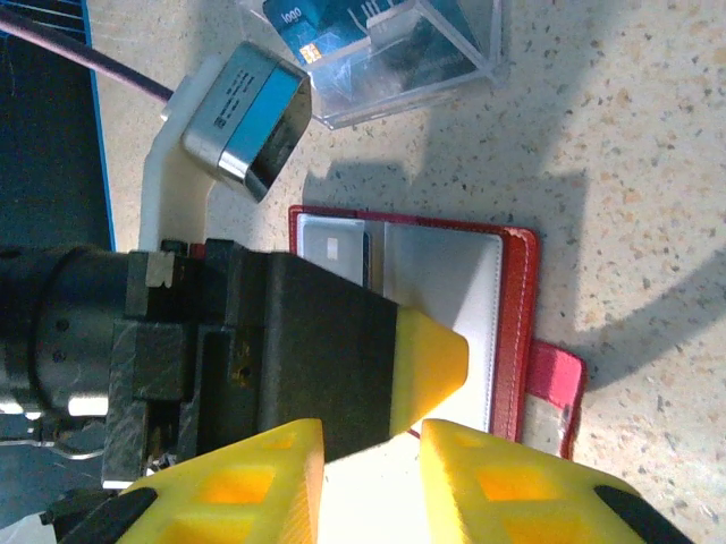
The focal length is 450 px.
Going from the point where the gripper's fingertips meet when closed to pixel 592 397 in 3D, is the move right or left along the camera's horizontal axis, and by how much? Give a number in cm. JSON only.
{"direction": "right", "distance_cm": 7.7}

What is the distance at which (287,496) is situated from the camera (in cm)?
6.2

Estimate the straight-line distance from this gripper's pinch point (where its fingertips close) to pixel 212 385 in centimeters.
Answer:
4.6

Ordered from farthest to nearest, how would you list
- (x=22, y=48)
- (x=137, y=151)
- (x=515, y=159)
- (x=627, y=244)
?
(x=22, y=48) → (x=137, y=151) → (x=515, y=159) → (x=627, y=244)

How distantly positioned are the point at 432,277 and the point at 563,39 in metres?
0.097

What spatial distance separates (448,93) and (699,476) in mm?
156

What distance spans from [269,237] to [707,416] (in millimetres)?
249

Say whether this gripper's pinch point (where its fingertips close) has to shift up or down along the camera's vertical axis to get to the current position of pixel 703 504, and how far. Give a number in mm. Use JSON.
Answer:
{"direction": "down", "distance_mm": 33}

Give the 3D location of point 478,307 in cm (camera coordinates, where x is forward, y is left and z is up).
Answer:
(17.4, -4.4, -1.2)

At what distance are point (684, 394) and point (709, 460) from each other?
0.064ft

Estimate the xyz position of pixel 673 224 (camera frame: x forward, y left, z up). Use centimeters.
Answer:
(12.7, -8.9, 1.5)

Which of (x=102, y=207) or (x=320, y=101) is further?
(x=102, y=207)

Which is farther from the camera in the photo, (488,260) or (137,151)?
(137,151)

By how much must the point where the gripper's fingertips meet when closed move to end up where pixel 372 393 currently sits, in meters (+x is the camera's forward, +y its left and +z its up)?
(0.023, -0.001, 0.004)

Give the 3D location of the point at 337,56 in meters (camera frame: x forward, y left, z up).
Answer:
(0.185, 0.011, 0.093)

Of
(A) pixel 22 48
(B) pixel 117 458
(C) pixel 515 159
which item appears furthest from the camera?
(A) pixel 22 48

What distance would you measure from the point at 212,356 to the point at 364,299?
0.042 meters

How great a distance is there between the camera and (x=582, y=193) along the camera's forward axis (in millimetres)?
145

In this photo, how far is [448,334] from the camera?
0.132 m

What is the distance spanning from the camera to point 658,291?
132 mm

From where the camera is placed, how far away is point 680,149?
0.124 m

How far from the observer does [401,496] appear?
0.234 metres

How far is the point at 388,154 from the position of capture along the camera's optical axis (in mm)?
208

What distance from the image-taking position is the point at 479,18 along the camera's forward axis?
0.163m

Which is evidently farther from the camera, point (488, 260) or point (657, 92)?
point (488, 260)

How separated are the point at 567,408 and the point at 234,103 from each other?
0.149 metres

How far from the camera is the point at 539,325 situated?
0.162 m
